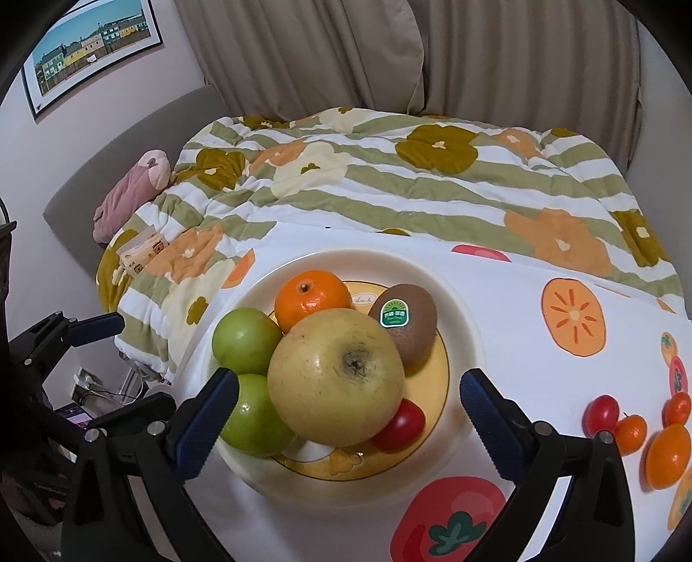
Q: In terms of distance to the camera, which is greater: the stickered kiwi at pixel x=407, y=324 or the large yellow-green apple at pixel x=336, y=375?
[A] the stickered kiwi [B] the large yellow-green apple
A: A
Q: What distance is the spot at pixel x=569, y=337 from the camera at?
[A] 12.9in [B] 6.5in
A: B
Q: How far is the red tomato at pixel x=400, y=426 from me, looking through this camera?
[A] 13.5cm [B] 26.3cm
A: A
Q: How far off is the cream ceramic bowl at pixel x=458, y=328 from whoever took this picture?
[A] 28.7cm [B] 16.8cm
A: B
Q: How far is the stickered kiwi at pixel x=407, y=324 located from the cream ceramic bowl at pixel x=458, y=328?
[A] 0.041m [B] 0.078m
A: A
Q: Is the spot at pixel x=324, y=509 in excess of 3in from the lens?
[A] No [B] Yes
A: B
